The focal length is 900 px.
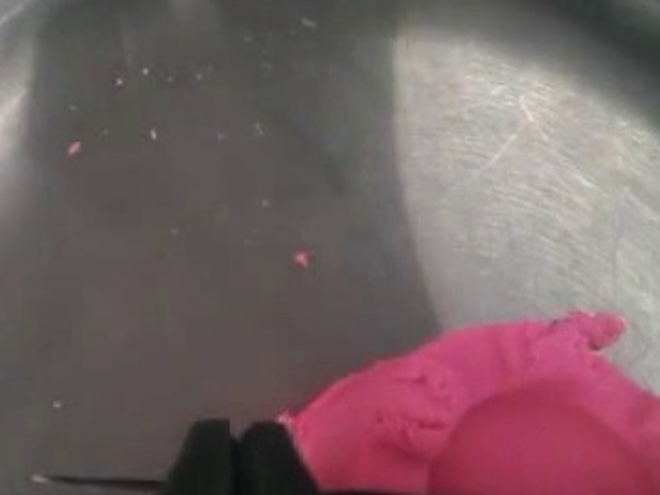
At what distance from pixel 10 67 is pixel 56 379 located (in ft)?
0.178

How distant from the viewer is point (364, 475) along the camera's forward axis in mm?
130

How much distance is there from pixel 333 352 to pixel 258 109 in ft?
0.169

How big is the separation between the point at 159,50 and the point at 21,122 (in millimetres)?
33

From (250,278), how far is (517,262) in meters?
0.062

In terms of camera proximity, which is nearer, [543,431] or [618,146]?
[543,431]

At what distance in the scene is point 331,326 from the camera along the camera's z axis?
0.565ft

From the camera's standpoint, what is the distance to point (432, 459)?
0.437ft

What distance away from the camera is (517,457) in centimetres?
13.7

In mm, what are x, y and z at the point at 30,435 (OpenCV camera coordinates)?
(-48, 30, 140)

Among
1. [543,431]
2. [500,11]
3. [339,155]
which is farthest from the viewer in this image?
[500,11]

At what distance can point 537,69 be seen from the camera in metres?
0.220

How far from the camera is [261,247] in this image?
172 mm

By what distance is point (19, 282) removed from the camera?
147 millimetres

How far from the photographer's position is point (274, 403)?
16.1cm

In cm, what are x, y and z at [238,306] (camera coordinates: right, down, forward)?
(-1.7, 1.1, 16.5)

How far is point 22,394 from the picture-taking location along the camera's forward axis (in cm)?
14.2

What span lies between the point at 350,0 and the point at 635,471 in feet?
0.371

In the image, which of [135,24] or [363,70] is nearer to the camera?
[135,24]

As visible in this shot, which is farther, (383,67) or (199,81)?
(383,67)

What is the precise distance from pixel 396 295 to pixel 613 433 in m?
0.052

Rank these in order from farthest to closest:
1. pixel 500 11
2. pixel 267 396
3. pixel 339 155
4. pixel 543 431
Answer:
pixel 500 11, pixel 339 155, pixel 267 396, pixel 543 431

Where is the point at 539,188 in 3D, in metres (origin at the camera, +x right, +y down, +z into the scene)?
(0.046, -0.013, 0.209)
